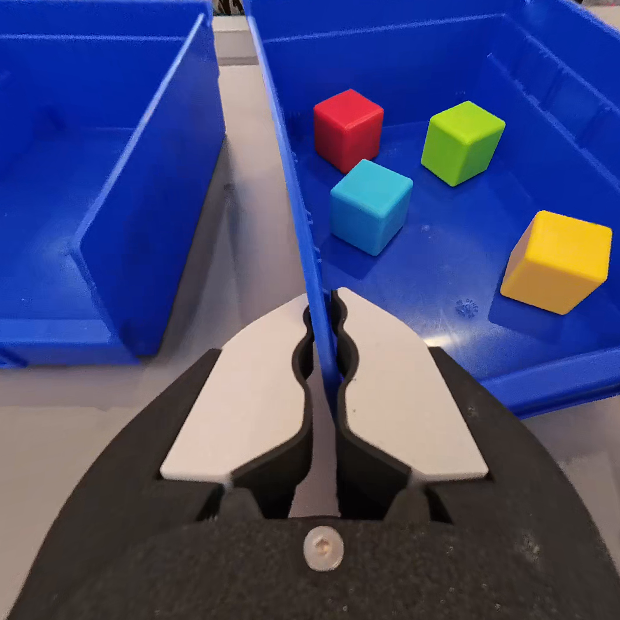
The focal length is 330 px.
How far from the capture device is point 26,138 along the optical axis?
336 mm

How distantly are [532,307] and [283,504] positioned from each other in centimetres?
19.1

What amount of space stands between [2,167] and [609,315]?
495mm

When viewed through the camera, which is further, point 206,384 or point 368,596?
point 206,384

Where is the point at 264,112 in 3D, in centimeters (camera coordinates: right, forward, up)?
(-4.9, 38.4, 22.2)

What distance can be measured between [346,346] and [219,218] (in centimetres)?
22.8

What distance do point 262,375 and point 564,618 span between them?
0.223 feet

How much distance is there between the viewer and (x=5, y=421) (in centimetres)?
19.8

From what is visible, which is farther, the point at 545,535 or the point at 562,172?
the point at 562,172

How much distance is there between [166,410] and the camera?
7.7 cm

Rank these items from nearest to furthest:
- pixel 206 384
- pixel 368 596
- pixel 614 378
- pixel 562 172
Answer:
pixel 368 596 < pixel 206 384 < pixel 614 378 < pixel 562 172

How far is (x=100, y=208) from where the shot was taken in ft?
0.47

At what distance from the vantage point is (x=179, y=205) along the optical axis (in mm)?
232

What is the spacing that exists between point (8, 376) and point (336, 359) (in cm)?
22.3

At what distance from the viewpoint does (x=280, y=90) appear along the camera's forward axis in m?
0.28

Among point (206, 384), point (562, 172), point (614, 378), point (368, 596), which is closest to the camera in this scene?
point (368, 596)

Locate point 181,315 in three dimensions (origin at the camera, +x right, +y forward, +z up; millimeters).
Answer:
(-88, 235, -4)

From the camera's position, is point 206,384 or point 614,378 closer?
point 206,384

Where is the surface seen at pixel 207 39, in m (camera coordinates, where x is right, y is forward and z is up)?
(-0.082, 0.281, 0.219)

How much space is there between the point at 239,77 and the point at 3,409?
1.411 feet

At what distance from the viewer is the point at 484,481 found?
59mm

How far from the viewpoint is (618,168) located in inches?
7.61

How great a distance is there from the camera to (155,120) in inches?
7.51
